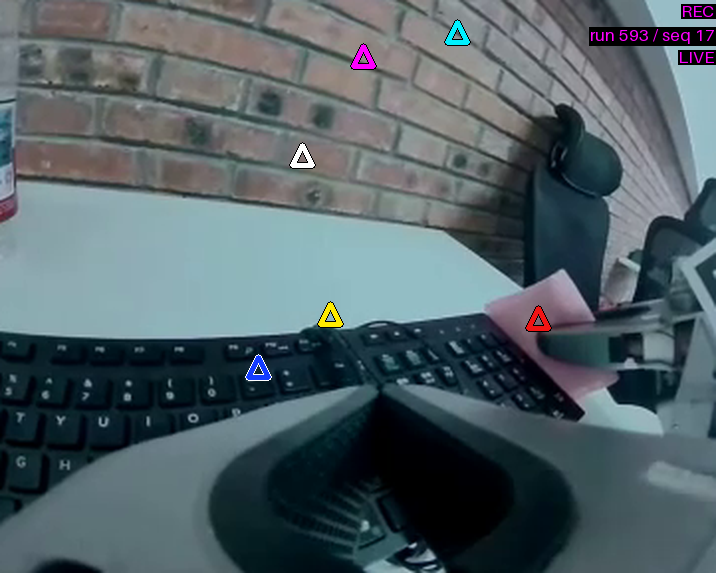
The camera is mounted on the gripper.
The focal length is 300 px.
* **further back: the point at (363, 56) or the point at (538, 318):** point at (363, 56)
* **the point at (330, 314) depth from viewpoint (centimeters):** 26.1
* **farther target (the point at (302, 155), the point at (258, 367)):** point at (302, 155)
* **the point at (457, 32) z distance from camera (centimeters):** 38.0
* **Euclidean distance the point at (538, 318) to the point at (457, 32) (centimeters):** 47.8
